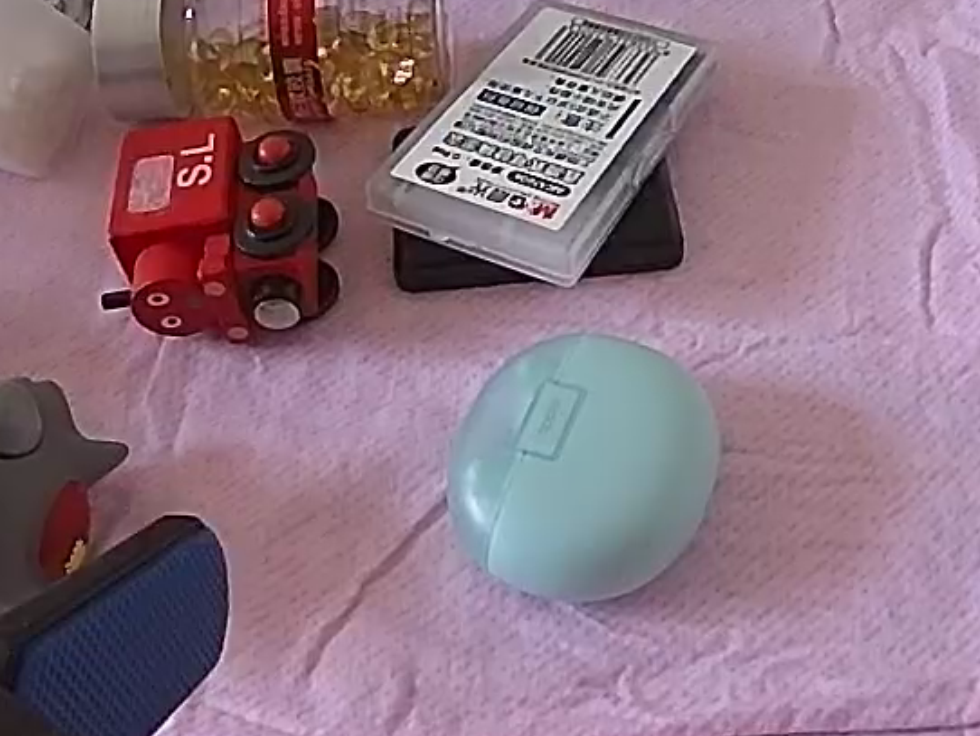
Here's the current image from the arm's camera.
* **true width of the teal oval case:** 2.1 inches
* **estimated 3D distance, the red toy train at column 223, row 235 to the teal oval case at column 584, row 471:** 4.0 inches
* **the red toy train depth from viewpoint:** 11.4 inches
